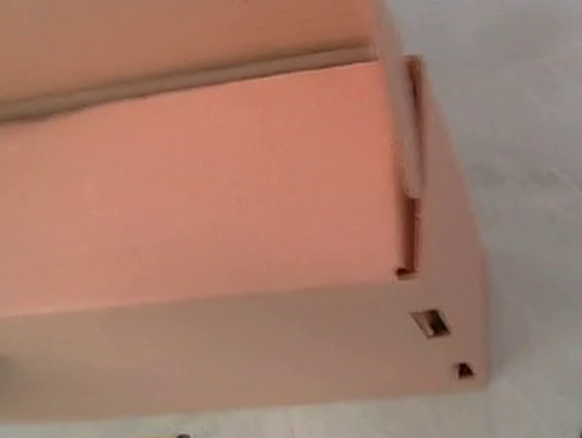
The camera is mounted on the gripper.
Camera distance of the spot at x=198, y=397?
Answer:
about 7.8 inches
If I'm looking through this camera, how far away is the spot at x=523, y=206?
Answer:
about 8.5 inches
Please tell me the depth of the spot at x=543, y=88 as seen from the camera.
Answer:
about 9.0 inches
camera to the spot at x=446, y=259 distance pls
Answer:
about 5.4 inches
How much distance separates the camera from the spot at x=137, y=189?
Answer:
about 5.1 inches
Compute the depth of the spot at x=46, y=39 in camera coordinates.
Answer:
about 4.8 inches
